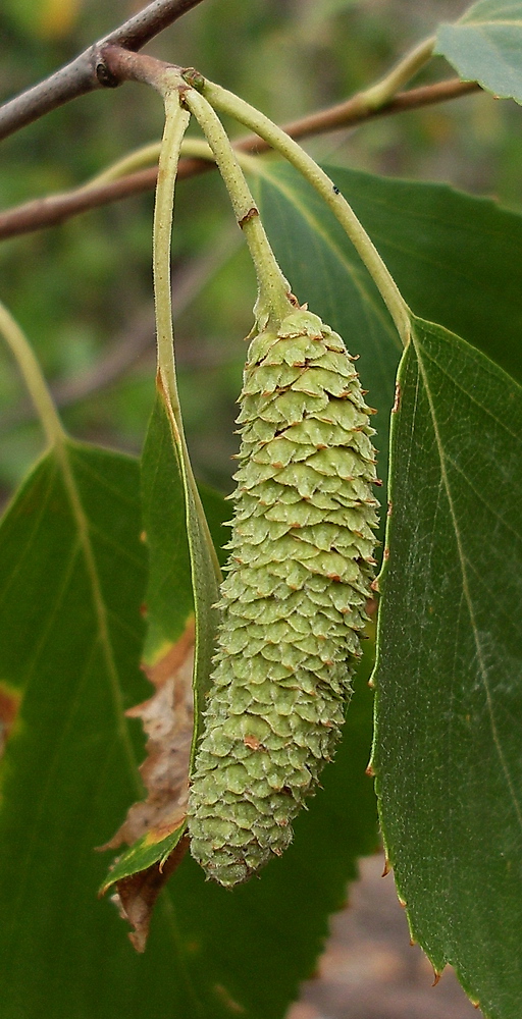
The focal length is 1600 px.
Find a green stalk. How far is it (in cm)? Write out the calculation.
Pixel: (323, 191)
Opposite edges: (207, 81), (409, 339)
Size in pixels = √((409 − 207)² + (339 − 81)²) = 328 px
Real size ≈ 1.7 cm
Distance = focal length × real size ÷ size in pixels = 1600 × 1.7 ÷ 328 = 8.3 cm
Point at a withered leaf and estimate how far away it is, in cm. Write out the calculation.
Pixel: (159, 782)
Opposite edges: (135, 947), (193, 617)
Size in pixels = √((193 − 135)² + (947 − 617)²) = 335 px
Real size ≈ 1.9 cm
Distance = focal length × real size ÷ size in pixels = 1600 × 1.9 ÷ 335 = 9.1 cm
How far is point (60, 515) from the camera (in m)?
0.12
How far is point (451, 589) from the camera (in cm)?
8.8
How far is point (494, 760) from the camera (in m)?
0.09
